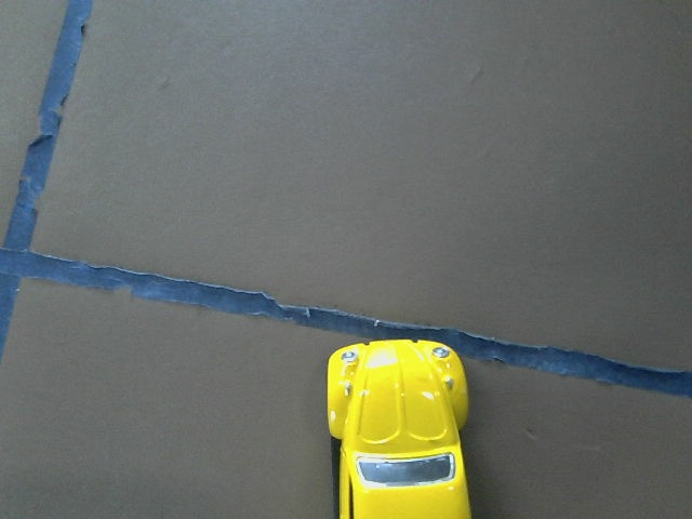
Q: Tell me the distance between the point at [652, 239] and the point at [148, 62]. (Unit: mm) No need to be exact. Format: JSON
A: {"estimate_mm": 211}
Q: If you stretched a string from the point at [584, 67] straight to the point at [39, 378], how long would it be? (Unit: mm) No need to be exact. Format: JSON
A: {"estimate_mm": 244}
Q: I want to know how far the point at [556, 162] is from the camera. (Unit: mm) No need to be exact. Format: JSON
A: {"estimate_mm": 199}
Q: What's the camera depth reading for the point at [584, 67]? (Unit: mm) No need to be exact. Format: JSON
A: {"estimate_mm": 204}
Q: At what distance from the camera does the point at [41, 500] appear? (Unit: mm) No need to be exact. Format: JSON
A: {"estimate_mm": 180}
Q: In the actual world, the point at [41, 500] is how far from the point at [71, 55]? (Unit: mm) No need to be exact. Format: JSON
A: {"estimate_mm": 170}
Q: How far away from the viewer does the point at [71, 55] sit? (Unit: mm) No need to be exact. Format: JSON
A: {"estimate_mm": 201}
